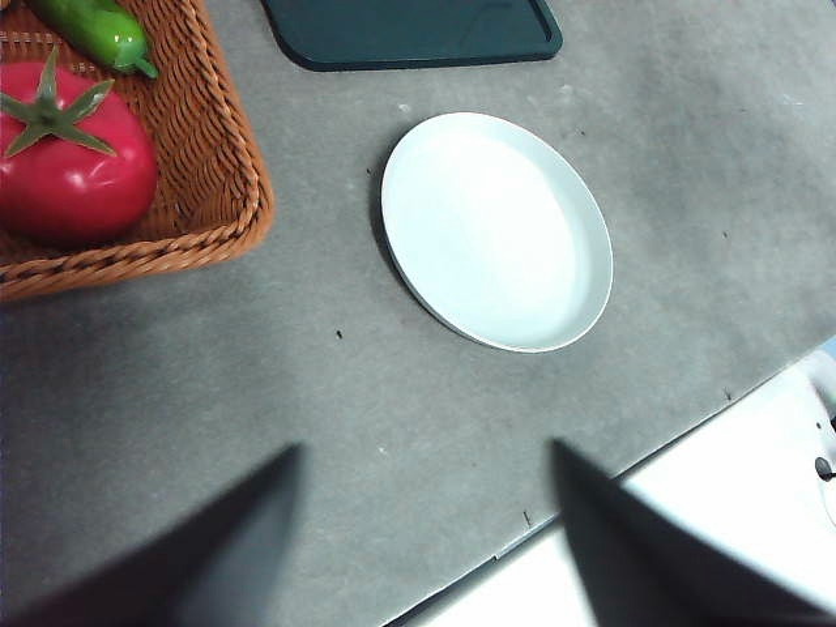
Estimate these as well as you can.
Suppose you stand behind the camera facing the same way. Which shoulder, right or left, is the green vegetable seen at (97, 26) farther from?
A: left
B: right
B
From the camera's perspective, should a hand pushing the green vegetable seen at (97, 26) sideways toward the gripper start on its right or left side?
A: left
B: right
A
